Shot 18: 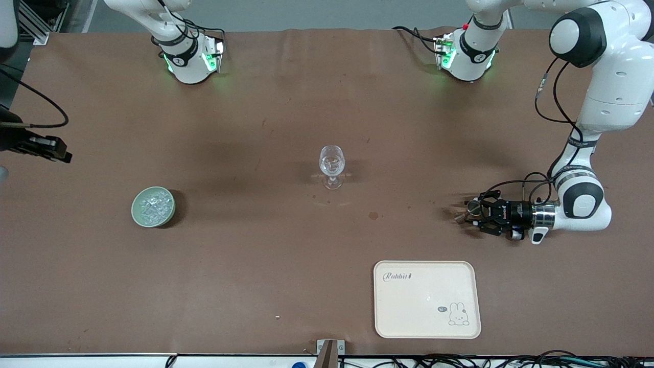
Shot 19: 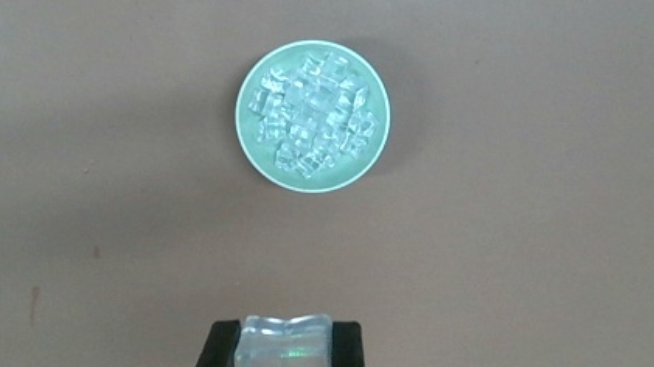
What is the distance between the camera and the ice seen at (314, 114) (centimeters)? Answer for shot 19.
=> 54.5 cm
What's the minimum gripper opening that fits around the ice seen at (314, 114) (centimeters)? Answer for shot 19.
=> 10.8 cm
